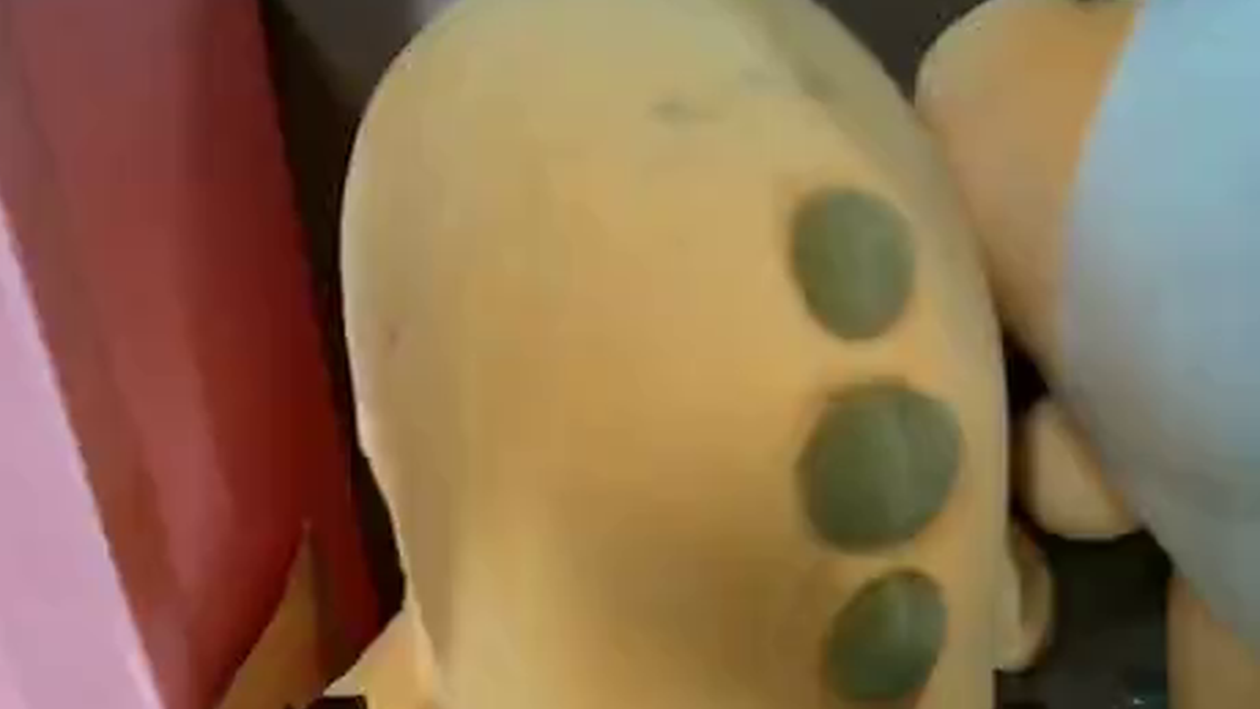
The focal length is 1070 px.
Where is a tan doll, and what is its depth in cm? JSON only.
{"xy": [675, 351], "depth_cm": 13.6}
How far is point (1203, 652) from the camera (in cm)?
21.8
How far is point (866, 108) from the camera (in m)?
0.154
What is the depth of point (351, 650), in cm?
25.3
